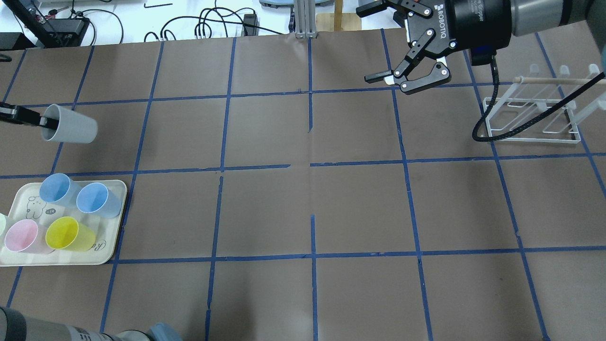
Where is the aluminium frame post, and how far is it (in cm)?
(305, 10), 96.9 cm
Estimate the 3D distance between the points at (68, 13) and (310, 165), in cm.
118.9
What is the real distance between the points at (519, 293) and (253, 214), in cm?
63.3
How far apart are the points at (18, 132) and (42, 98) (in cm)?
12.8
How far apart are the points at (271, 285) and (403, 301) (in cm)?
29.9
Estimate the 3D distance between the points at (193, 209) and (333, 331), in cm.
44.9
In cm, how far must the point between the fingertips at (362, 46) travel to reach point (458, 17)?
12.4
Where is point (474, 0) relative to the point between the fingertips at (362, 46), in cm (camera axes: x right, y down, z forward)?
10.2, -1.4, -9.6
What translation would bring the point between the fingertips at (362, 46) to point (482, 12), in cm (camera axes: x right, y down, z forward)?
11.0, 0.0, -9.6
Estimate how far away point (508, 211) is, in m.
0.804
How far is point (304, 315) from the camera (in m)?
0.730
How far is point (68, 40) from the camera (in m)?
1.224
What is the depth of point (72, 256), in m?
0.813
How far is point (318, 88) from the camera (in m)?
0.987
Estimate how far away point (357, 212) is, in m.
0.826
